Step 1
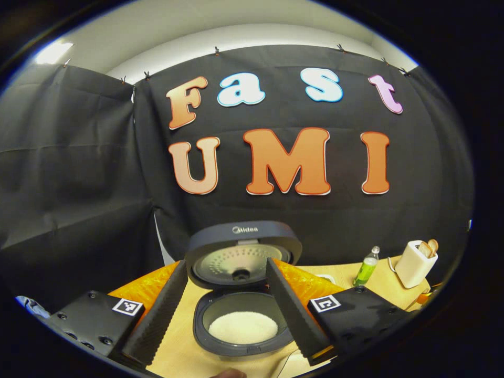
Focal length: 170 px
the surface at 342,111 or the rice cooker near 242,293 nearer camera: The rice cooker near 242,293
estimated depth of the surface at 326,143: 0.639 m
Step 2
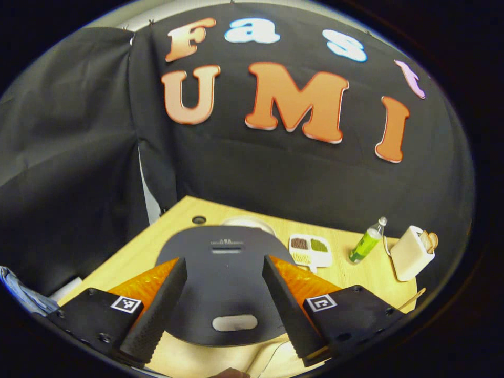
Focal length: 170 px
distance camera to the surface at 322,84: 0.446 m
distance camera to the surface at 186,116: 0.646 m
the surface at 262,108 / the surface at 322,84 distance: 0.255 m
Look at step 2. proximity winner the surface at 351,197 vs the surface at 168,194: The surface at 351,197
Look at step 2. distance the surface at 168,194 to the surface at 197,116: 0.636 m
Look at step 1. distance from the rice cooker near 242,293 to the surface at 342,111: 0.858 m
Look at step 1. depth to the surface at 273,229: 0.256 m
